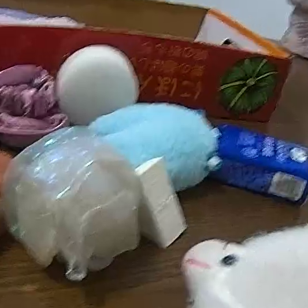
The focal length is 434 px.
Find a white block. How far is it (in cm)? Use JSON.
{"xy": [163, 203], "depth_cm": 22.6}
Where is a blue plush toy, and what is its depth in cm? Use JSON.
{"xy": [157, 141], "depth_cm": 26.3}
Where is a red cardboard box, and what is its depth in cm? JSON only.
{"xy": [153, 70], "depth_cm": 35.3}
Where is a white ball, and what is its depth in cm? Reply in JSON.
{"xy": [95, 81], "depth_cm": 29.5}
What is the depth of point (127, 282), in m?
0.203
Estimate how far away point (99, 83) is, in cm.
29.6
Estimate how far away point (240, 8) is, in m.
1.395
